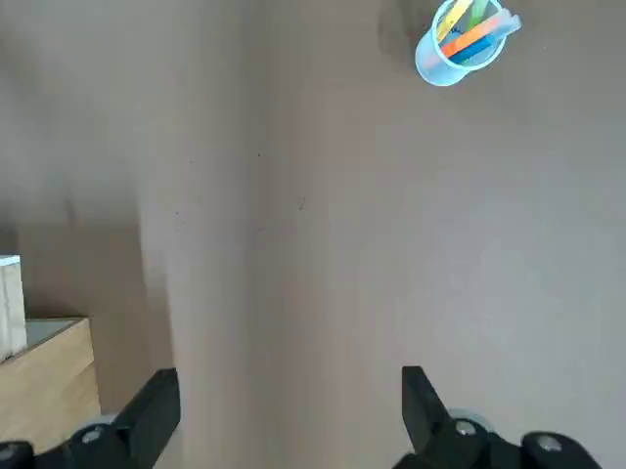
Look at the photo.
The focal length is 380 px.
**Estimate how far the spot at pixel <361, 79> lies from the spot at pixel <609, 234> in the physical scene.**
45.0 centimeters

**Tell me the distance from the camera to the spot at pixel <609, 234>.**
Approximately 58.1 centimeters.

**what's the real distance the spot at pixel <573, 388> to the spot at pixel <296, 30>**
71.4 centimeters or so.

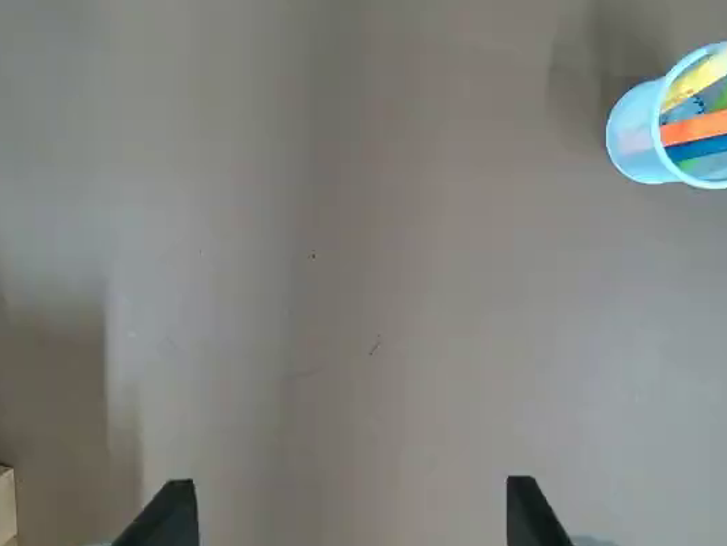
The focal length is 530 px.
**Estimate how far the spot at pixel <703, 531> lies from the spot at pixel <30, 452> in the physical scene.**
66.5 centimeters

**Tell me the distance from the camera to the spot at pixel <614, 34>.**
Approximately 41.8 centimeters.

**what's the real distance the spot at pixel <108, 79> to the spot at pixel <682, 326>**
54.4 centimeters or so.

